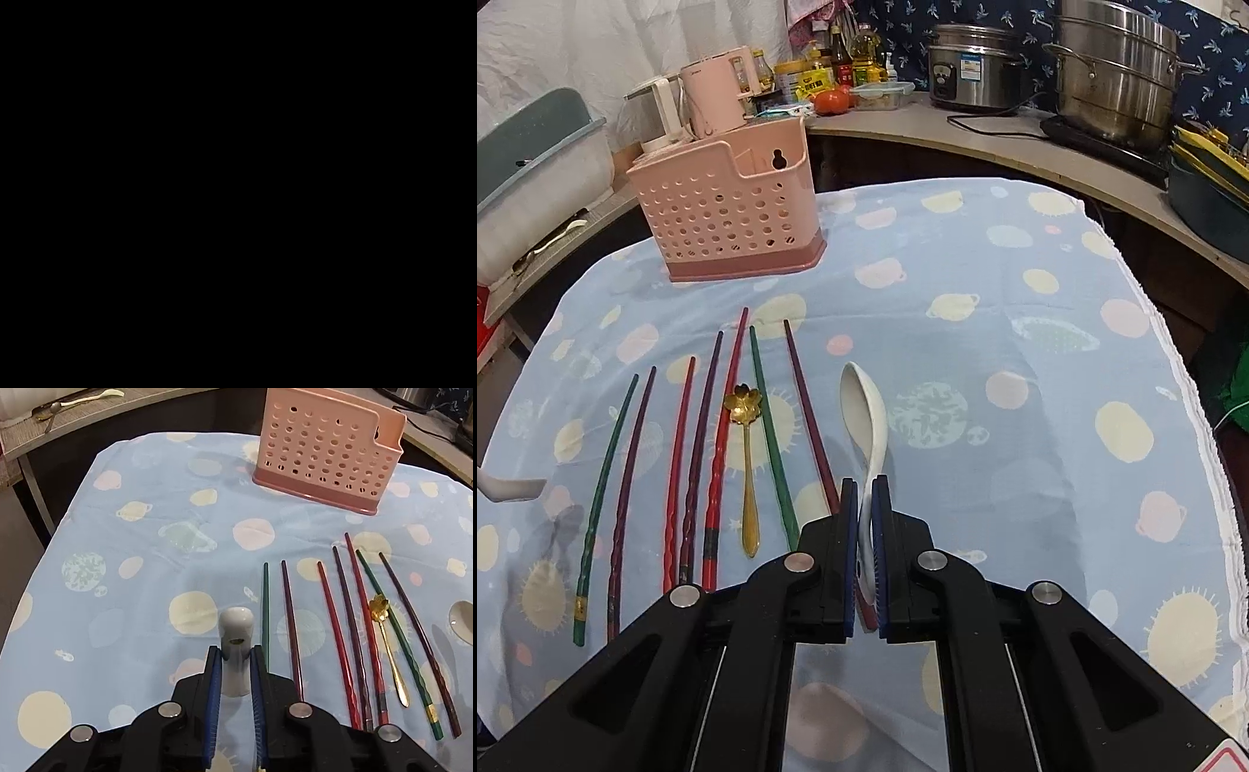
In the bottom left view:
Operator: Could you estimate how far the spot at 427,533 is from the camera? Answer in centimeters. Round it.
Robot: I'd say 37 cm.
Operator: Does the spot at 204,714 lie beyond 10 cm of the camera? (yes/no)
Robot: No.
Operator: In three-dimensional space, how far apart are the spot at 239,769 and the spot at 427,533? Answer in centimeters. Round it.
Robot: roughly 40 cm
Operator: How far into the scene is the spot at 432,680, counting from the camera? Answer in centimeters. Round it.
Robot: Around 24 cm.
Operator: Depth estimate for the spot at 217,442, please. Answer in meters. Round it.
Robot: Somewhere near 0.44 m.
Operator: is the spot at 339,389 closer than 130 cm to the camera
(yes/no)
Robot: Yes.
